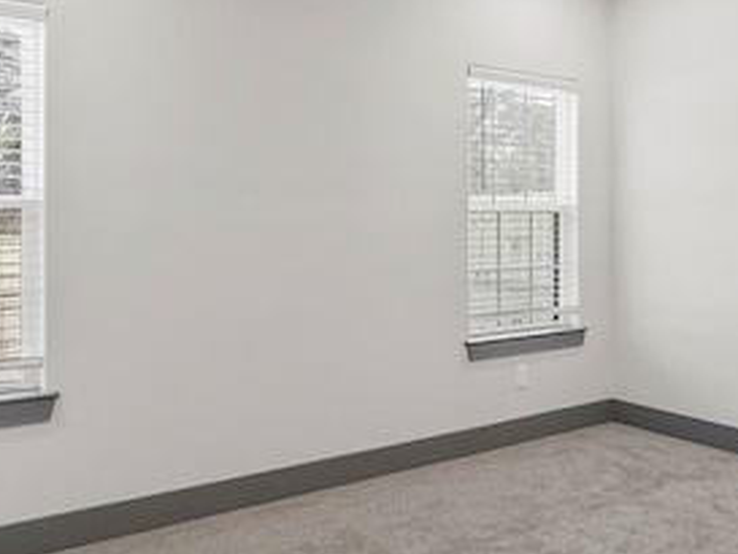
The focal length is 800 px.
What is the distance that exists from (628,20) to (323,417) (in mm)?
3078

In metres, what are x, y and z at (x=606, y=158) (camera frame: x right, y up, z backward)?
(1.49, 0.76, -5.00)

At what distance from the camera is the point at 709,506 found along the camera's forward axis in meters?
3.65

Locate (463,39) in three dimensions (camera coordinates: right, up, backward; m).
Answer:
(0.51, 1.30, -4.22)

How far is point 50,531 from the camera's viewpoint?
3073 mm

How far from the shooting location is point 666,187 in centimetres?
475

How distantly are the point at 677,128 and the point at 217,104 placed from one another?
2781 mm

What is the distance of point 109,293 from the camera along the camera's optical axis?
10.3 feet

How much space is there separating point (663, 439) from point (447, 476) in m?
1.49

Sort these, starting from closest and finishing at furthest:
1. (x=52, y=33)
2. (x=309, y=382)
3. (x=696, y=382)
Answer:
(x=52, y=33), (x=309, y=382), (x=696, y=382)

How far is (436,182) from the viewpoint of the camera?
4143 mm

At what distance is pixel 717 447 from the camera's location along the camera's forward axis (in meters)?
4.56

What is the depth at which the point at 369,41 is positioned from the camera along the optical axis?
151 inches

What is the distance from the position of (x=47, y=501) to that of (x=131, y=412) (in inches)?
17.1

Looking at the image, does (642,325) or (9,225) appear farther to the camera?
(642,325)

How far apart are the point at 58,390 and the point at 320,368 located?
1203mm

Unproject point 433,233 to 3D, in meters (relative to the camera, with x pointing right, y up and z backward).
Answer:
(0.33, 0.24, -4.14)

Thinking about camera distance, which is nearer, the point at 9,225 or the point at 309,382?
the point at 9,225

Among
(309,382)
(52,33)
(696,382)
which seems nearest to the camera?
(52,33)

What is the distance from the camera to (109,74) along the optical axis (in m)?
3.09

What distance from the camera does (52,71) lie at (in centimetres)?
295

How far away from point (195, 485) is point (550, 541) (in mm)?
1458
